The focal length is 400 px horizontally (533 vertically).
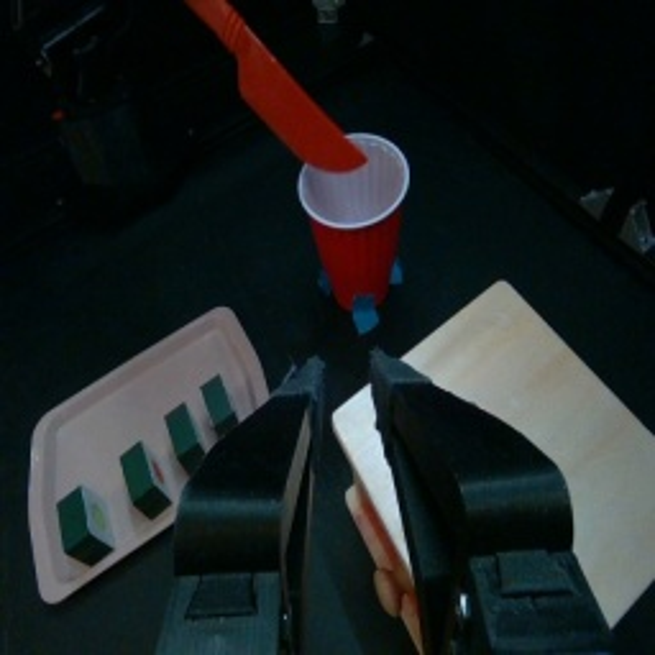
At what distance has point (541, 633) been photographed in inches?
2.51

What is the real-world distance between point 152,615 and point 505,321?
30.4cm

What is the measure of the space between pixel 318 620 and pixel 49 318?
409 millimetres

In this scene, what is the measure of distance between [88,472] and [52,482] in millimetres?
32

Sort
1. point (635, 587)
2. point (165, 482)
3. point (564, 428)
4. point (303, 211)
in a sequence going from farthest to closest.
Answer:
point (303, 211)
point (165, 482)
point (564, 428)
point (635, 587)

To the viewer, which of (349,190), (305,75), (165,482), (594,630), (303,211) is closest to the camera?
(594,630)

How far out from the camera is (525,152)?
0.498m

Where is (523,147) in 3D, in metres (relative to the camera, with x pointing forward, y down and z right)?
(0.502, -0.169, 0.244)

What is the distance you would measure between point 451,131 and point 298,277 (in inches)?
11.27

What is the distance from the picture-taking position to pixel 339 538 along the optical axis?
12.23 inches

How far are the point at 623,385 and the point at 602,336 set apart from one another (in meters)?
0.041

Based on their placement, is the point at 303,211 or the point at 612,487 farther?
the point at 303,211

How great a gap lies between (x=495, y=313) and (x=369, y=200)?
0.172 meters

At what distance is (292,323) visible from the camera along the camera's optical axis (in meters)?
0.424

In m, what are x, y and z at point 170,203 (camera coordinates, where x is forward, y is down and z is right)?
(0.558, -0.128, -0.222)

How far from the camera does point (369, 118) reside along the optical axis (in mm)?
607

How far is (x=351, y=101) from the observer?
0.638m

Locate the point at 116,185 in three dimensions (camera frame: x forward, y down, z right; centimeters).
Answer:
(52.2, -13.8, -27.9)

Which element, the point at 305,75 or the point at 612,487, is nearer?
the point at 612,487

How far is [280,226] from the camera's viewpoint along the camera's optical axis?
504 mm

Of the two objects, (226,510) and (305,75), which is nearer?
(226,510)

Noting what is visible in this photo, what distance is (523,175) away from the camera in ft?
1.617

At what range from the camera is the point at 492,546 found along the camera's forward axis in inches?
2.82
